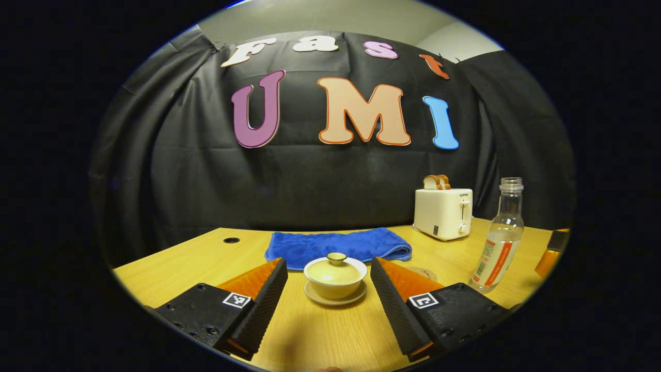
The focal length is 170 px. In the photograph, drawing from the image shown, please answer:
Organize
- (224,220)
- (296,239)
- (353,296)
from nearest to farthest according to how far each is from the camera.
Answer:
(353,296) < (296,239) < (224,220)

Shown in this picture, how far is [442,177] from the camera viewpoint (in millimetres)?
418

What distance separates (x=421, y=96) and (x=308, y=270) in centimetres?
78.7

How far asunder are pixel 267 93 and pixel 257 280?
0.55m

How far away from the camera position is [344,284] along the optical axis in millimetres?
161

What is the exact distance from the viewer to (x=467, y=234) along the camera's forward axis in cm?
33.3

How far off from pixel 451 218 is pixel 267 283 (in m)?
0.44

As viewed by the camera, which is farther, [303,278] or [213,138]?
[213,138]

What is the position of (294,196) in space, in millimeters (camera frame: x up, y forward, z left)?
(-26, 547, 118)

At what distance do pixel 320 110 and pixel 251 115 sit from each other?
0.25 meters

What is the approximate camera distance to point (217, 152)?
0.51 metres

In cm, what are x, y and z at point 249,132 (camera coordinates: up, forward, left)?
(22.5, 49.5, 27.7)

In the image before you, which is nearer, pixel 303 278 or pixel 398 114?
pixel 303 278

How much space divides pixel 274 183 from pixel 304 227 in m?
0.20

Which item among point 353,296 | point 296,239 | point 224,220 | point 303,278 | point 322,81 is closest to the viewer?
point 353,296

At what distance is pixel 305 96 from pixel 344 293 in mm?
625

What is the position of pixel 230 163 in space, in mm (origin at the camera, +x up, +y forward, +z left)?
(110, 526, 366)

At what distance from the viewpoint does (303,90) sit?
1.618 feet

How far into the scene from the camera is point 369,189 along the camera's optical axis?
0.55 metres

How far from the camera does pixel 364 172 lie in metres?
0.54

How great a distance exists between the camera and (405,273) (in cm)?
10.2

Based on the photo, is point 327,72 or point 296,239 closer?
point 296,239

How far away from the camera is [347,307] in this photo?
16.9cm
